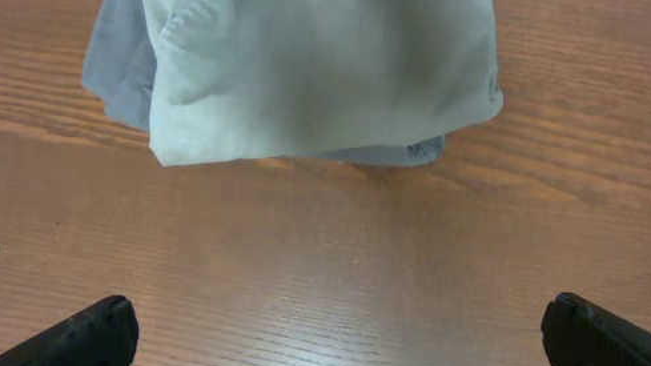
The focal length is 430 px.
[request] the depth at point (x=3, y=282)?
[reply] 34.3 centimetres.
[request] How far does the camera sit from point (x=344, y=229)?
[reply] 32.9 centimetres.
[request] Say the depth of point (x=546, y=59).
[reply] 33.6 centimetres.
